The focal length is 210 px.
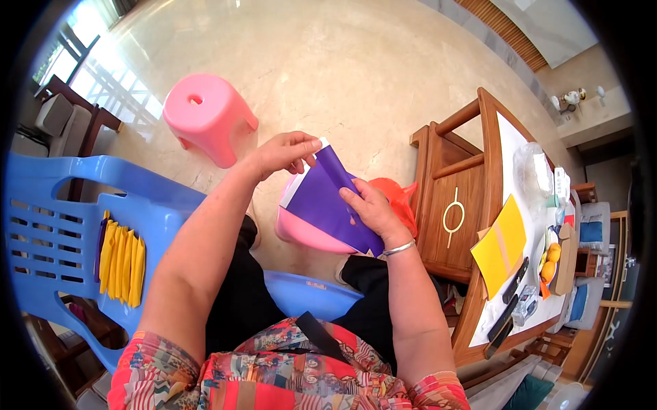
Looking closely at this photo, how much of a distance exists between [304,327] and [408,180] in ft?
2.769

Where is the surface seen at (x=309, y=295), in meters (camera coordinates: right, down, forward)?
(-0.042, 0.218, 0.501)

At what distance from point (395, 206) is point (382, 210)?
47.4 cm

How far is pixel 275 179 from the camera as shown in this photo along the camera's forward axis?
34.52 inches

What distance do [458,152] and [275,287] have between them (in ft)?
2.920

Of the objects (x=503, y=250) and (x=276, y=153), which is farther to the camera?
(x=503, y=250)

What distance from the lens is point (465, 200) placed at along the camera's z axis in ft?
1.787

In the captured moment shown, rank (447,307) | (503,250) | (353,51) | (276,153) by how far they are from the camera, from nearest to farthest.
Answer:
(276,153), (503,250), (447,307), (353,51)

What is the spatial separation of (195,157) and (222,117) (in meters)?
0.397

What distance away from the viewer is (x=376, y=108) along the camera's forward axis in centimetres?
96.4

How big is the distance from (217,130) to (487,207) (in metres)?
0.906

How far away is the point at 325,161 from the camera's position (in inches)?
15.89

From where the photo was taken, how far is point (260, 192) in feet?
2.833

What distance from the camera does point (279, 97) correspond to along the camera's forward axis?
0.922m

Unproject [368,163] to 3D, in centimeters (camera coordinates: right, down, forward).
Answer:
(19.3, -20.8, 92.8)

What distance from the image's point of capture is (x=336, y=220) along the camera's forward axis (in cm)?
57.0

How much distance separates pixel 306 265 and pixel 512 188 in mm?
816

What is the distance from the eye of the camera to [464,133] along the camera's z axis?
107.7 centimetres

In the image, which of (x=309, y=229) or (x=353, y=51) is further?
(x=353, y=51)

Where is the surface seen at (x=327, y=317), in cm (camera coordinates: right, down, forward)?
(0.4, 26.5, 46.5)

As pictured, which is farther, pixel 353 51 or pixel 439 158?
pixel 353 51

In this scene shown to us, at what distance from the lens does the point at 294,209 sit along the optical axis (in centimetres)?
56.6

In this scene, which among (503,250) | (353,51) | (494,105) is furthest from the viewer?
(353,51)
